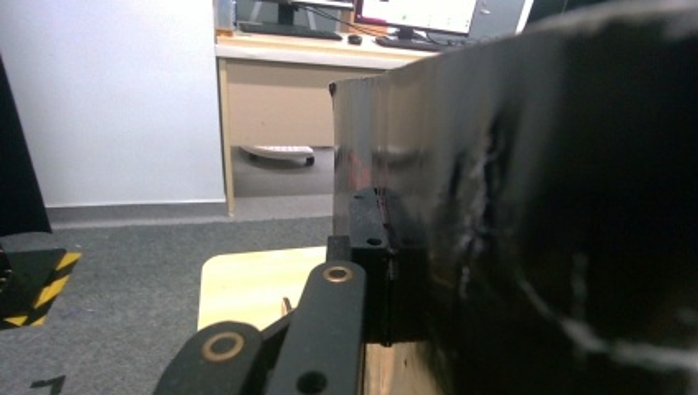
farther from camera: point (x=35, y=88) than point (x=307, y=201)?
A: No
B: Yes

A: No

From where this photo was taken, how far away is point (x=252, y=114)?
A: 4.7 ft
B: 2.9 ft
C: 7.8 ft

A: 4.7 ft

What is the depth separation between point (x=91, y=48) and point (x=81, y=167), the farther of the two?
A: 1.1 ft
B: 0.6 ft
C: 2.0 ft
D: 0.3 ft

B: 0.6 ft

point (x=255, y=46) further than 8.1 ft from cam
A: Yes
B: No

B: No

What distance is point (x=236, y=68) from the camera at?
A: 2.2 ft
B: 0.6 ft
C: 1.1 ft
D: 4.4 ft

D: 4.4 ft

